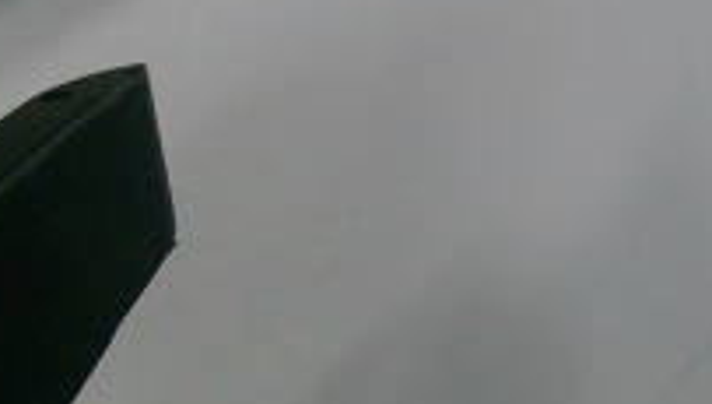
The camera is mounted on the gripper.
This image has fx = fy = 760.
Of pixel <534, 54> and pixel <419, 377>, the more remote from the camera is pixel <534, 54>.
Comparing pixel <405, 22> and pixel <633, 328>, the more distant object is pixel <405, 22>.
The depth at pixel <166, 398> is 14.9 cm.
Measured from the camera, pixel <261, 1> is 18.8 cm away.
From where the picture was taken, pixel <650, 47> is about 16.4 cm away.
